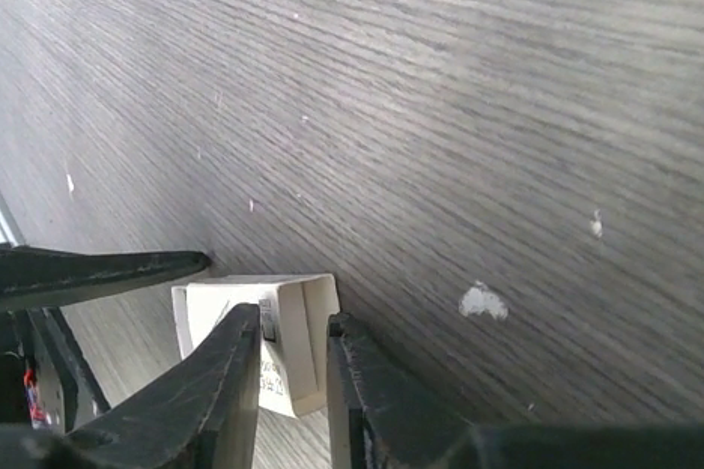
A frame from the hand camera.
How far is the small white box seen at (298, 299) from the end effector fingertips? Roughly is fine.
Answer: 6 mm
